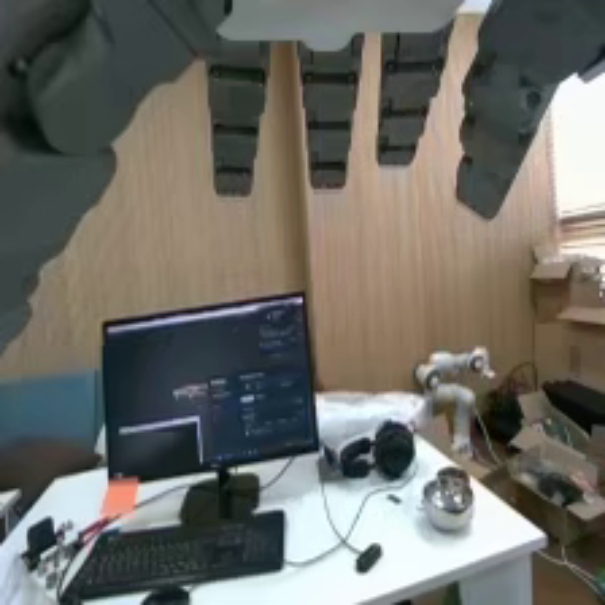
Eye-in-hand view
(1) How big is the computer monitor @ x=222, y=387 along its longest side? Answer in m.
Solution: 0.530 meters
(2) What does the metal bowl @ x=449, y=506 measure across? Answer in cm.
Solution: 9.8 centimeters
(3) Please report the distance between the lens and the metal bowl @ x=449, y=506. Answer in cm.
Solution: 79.4 centimeters
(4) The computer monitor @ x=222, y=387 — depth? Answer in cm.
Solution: 97.4 centimeters
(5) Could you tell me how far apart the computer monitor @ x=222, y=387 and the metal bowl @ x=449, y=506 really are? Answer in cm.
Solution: 58.2 centimeters
